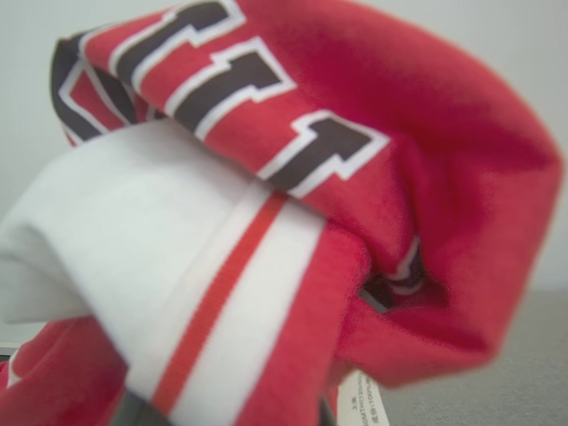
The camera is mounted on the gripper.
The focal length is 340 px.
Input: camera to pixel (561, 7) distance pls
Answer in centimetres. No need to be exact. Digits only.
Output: 62
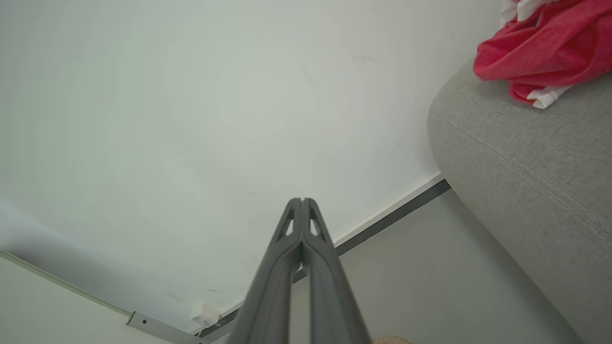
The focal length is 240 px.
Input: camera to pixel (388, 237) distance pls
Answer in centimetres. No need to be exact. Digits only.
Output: 69
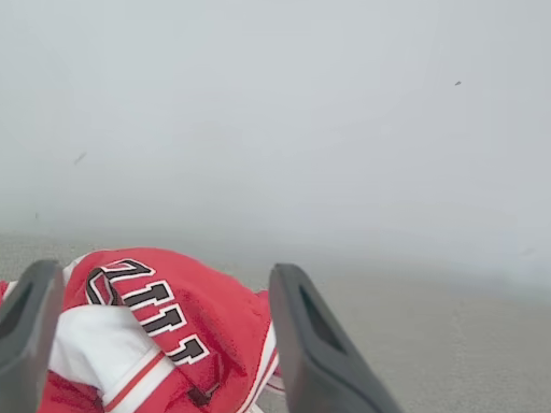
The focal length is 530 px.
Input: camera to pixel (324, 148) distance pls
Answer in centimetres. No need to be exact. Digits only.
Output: 57
